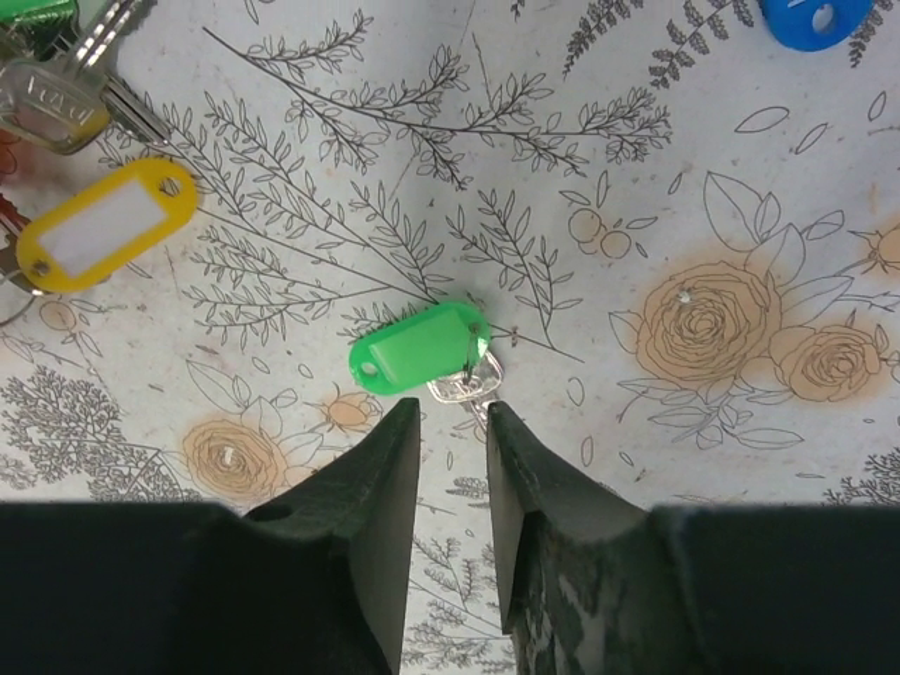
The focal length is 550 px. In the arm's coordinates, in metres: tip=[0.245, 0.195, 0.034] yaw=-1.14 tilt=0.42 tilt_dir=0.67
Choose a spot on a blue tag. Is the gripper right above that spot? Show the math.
Blue tag: at (802, 24)
Going straight down, the gripper lands at: (461, 369)
Offset right in the image: about 0.077 m
Offset up in the image: about 0.092 m
Image right, in the arm's axes = (cos(yaw), sin(yaw)) = (cos(-1.14), sin(-1.14)) = (0.418, -0.909)
Image up, in the arm's axes = (-sin(yaw), cos(yaw)) = (0.909, 0.418)
Move = offset right * image right + offset up * image up = 0.077 * (0.418, -0.909) + 0.092 * (0.909, 0.418) = (0.116, -0.032) m
Target = tip + move = (0.245, 0.195) + (0.116, -0.032) = (0.361, 0.163) m
Length of the move = sqrt(0.116^2 + (-0.032)^2) = 0.120 m
Lined up (within 0.02 m)? 0.120 >= 0.02, so no
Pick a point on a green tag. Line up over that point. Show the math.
Green tag: at (432, 345)
Going straight down, the gripper lands at: (461, 369)
Offset right in the image: about -0.008 m
Offset up in the image: about 0.008 m
Image right, in the arm's axes = (cos(yaw), sin(yaw)) = (cos(-1.14), sin(-1.14)) = (0.418, -0.909)
Image up, in the arm's axes = (-sin(yaw), cos(yaw)) = (0.909, 0.418)
Move = offset right * image right + offset up * image up = -0.008 * (0.418, -0.909) + 0.008 * (0.909, 0.418) = (0.004, 0.011) m
Target = tip + move = (0.245, 0.195) + (0.004, 0.011) = (0.249, 0.206) m
Length of the move = sqrt(0.004^2 + 0.011^2) = 0.012 m
Lined up already (within 0.02 m)? 0.012 < 0.02, so yes
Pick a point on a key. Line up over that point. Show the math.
Key: at (51, 104)
Going straight down, the gripper lands at: (461, 369)
Offset right in the image: about -0.111 m
Offset up in the image: about 0.076 m
Image right, in the arm's axes = (cos(yaw), sin(yaw)) = (cos(-1.14), sin(-1.14)) = (0.418, -0.909)
Image up, in the arm's axes = (-sin(yaw), cos(yaw)) = (0.909, 0.418)
Move = offset right * image right + offset up * image up = -0.111 * (0.418, -0.909) + 0.076 * (0.909, 0.418) = (0.023, 0.133) m
Target = tip + move = (0.245, 0.195) + (0.023, 0.133) = (0.268, 0.328) m
Length of the move = sqrt(0.023^2 + 0.133^2) = 0.135 m
Lined up already (within 0.02 m)? 0.135 >= 0.02, so no
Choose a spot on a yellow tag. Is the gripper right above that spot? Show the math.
Yellow tag: at (92, 235)
Going straight down, the gripper lands at: (461, 369)
Offset right in the image: about -0.098 m
Offset up in the image: about 0.045 m
Image right, in the arm's axes = (cos(yaw), sin(yaw)) = (cos(-1.14), sin(-1.14)) = (0.418, -0.909)
Image up, in the arm's axes = (-sin(yaw), cos(yaw)) = (0.909, 0.418)
Move = offset right * image right + offset up * image up = -0.098 * (0.418, -0.909) + 0.045 * (0.909, 0.418) = (0.000, 0.108) m
Target = tip + move = (0.245, 0.195) + (0.000, 0.108) = (0.245, 0.303) m
Length of the move = sqrt(0.000^2 + 0.108^2) = 0.108 m
Lined up (within 0.02 m)? 0.108 >= 0.02, so no
